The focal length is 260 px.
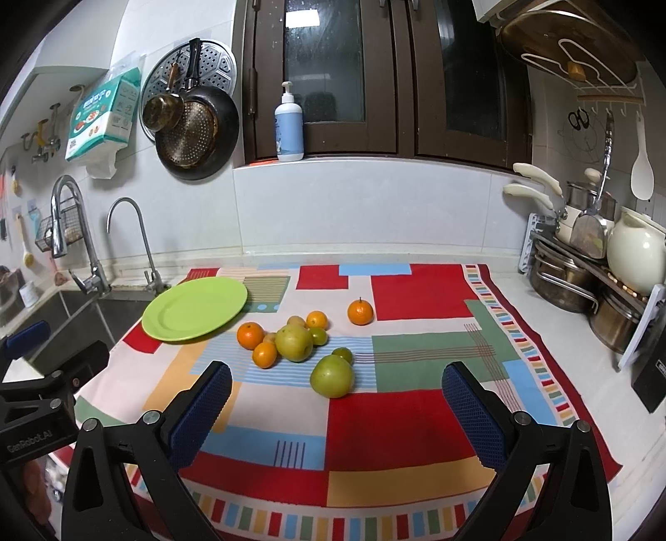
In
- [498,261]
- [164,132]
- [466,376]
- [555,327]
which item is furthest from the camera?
[498,261]

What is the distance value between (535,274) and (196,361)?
0.706m

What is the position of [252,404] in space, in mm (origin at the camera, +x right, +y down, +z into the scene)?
(-98, 138, 267)

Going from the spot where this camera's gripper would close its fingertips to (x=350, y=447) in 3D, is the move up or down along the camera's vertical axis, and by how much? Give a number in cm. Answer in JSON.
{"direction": "down", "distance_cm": 12.4}

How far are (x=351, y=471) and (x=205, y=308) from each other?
1.254ft

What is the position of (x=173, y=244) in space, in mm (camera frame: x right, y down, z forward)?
(-438, -112, 584)

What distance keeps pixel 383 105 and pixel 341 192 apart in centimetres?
24.2

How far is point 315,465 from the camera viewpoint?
0.662 feet

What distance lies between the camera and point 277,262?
0.583 meters

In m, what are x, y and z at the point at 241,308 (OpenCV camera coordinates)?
(-0.163, 0.039, 0.419)

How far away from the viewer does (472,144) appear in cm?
50.1

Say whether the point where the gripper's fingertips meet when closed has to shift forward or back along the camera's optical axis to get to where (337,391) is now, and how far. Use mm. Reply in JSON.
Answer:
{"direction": "forward", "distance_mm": 133}

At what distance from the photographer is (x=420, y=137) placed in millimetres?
507

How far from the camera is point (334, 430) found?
0.240m

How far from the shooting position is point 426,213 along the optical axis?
0.534m

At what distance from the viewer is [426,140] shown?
20.04 inches

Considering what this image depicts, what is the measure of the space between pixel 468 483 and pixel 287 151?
617mm

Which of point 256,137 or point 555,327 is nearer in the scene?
point 555,327

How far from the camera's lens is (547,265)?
16.27 inches

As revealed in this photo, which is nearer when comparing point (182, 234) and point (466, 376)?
point (466, 376)

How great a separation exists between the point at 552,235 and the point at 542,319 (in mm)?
226

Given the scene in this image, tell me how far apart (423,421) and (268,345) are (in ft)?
0.694

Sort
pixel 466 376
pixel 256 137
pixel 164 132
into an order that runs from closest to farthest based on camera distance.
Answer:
1. pixel 466 376
2. pixel 164 132
3. pixel 256 137

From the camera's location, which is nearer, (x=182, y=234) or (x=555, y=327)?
(x=555, y=327)

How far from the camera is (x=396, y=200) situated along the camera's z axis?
1.719 ft

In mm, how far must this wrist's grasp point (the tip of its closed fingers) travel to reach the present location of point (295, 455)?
160

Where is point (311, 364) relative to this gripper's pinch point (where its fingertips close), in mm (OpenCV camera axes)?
(-35, 67, 198)
